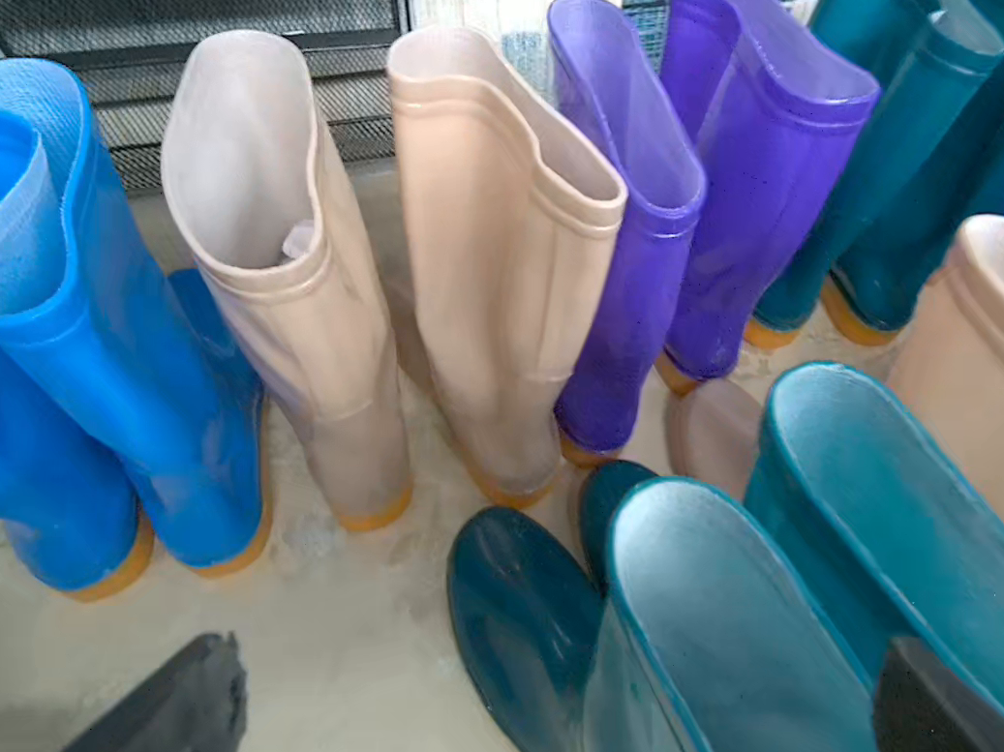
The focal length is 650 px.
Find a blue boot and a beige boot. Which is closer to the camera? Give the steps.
Blue boot: at (60, 285), depth ≈ 22.0 cm
Beige boot: at (215, 176), depth ≈ 26.5 cm
Compare the depths: 22.0 < 26.5
Answer: blue boot
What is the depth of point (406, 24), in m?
0.625
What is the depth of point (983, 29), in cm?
37.3
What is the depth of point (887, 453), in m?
0.202
